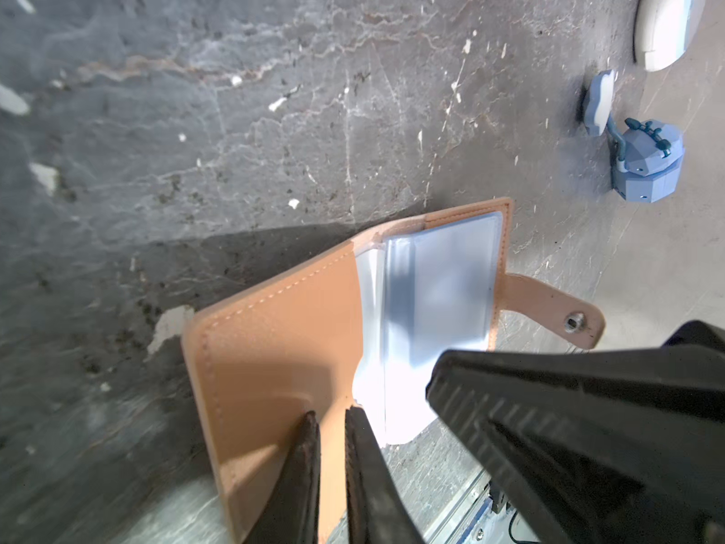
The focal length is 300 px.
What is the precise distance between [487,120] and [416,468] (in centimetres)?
19.2

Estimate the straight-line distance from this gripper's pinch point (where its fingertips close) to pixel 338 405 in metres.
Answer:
0.014

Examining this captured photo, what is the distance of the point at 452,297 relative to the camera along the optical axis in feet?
0.494

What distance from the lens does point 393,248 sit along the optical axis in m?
0.121

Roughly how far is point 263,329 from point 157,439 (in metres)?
0.039

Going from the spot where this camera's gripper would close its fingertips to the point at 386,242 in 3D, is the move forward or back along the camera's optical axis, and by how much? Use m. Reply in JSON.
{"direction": "forward", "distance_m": 0.024}

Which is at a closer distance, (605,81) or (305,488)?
(305,488)

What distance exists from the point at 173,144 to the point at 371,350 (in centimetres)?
9.5

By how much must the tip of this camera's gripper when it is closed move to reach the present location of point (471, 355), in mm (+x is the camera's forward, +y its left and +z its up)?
(9, -45, 21)

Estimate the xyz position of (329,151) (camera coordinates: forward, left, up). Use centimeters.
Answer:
(9.6, 1.1, 3.6)

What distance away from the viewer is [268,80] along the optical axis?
0.251 ft

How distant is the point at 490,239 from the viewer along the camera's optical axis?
15.7 cm

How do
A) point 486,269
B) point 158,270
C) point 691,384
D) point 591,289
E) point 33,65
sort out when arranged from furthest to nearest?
1. point 591,289
2. point 486,269
3. point 691,384
4. point 158,270
5. point 33,65

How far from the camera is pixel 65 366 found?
0.060m

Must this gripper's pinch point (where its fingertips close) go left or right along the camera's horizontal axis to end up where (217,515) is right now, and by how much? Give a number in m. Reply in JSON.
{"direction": "left", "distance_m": 0.037}

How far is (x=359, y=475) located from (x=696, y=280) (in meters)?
0.657

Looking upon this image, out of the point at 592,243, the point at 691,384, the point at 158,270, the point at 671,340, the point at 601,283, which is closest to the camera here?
the point at 158,270

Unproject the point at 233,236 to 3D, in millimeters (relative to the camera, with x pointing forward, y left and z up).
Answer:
(79, 35, 9)

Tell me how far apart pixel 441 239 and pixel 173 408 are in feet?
0.372

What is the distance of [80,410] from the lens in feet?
0.208

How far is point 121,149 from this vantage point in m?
0.058

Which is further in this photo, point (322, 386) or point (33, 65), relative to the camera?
point (322, 386)

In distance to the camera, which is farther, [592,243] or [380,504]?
[592,243]

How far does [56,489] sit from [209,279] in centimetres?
5.3

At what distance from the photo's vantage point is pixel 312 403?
99 mm

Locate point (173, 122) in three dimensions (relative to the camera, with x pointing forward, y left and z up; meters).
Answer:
(0.063, 0.043, 0.032)

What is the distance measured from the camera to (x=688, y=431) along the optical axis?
0.255 feet
